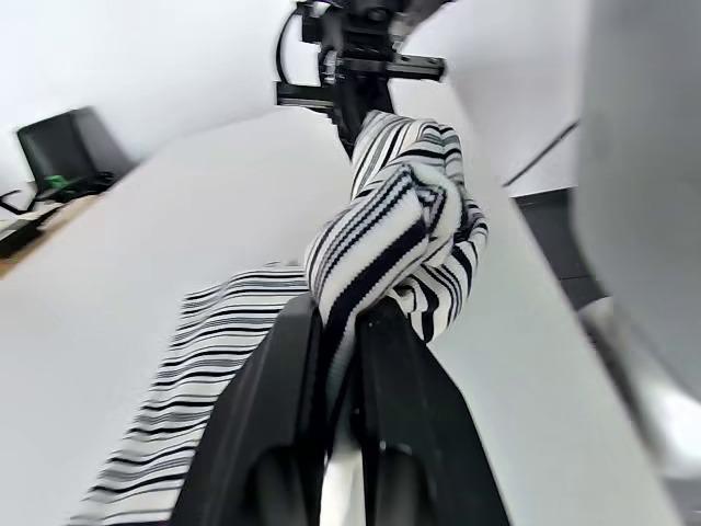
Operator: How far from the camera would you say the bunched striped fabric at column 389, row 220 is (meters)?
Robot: Around 0.071m.
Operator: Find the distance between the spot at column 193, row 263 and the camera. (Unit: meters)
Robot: Estimated at 0.365m.
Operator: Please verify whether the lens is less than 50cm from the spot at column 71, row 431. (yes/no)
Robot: Yes
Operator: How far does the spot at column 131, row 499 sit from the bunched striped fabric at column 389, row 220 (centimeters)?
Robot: 21.8cm or so.
